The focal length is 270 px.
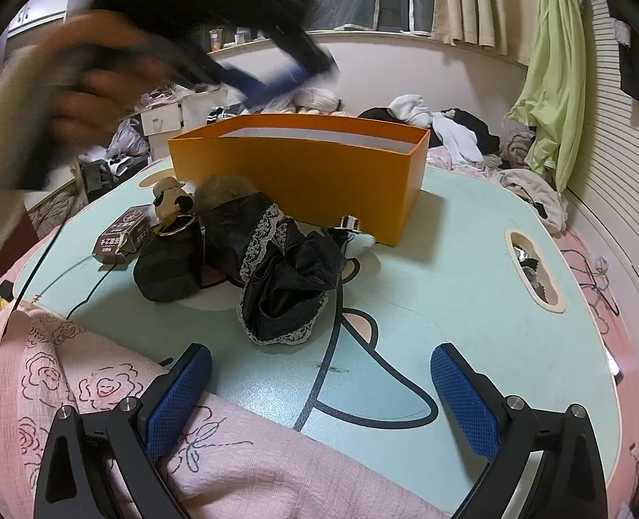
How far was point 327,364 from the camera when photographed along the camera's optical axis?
11.1cm

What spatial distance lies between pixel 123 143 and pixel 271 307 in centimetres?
170.4

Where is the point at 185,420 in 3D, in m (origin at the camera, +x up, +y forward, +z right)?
(-0.056, 0.072, -0.048)

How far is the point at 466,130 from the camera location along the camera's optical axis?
0.880 meters

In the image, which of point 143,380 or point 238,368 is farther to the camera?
point 238,368

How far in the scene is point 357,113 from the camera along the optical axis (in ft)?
4.047

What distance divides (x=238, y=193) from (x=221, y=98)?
1672 mm

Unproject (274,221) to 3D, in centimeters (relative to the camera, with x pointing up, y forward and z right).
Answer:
(1.8, 12.5, -2.1)

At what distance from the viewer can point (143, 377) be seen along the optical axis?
0.265 feet

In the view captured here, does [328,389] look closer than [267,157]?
Yes

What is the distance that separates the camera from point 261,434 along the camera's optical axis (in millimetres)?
73

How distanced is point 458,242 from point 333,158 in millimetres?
114

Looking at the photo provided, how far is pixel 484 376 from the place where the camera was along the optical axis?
0.239ft

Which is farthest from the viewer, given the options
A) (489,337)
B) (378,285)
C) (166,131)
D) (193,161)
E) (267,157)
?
(166,131)

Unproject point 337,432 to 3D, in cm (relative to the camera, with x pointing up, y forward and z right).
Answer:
(-6.6, 8.6, 0.7)

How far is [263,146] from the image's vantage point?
0.176 meters

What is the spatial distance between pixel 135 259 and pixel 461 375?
0.727 ft

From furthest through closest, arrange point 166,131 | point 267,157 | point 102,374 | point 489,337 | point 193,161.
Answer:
point 166,131 → point 193,161 → point 267,157 → point 489,337 → point 102,374

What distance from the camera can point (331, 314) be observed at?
0.441 feet

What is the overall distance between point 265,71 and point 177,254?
1.585 metres

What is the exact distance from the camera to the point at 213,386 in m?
0.100

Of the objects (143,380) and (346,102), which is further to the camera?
(346,102)

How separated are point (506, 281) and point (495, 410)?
12.5cm
